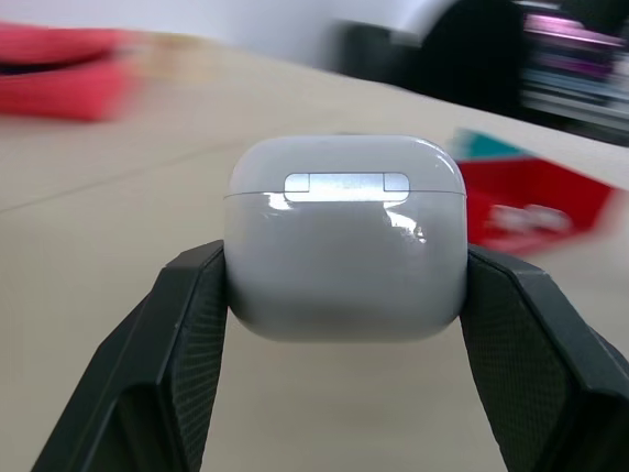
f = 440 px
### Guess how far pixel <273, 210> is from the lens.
Approximately 0.085 meters.

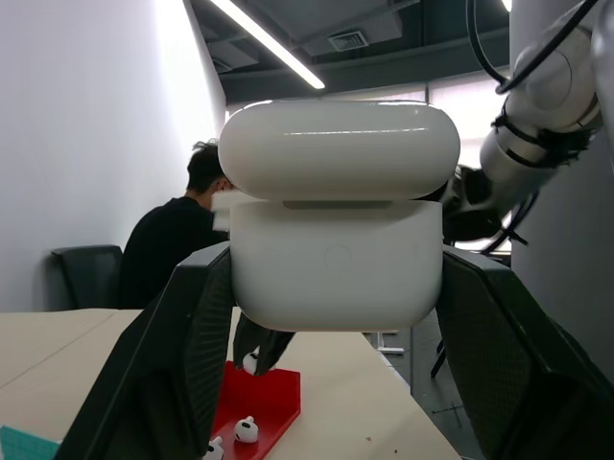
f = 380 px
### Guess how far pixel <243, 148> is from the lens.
Approximately 0.075 meters.

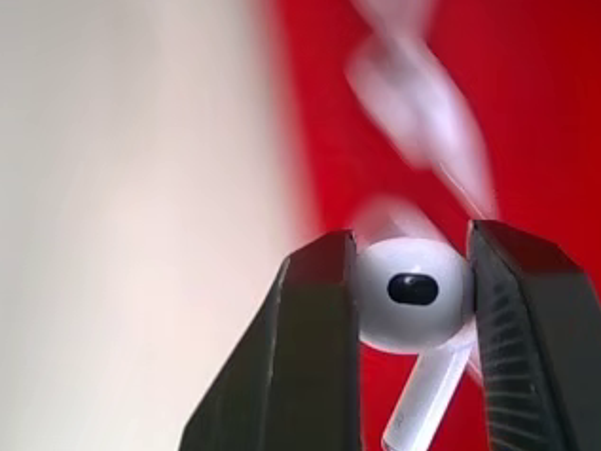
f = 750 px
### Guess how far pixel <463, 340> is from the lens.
Approximately 0.102 meters.

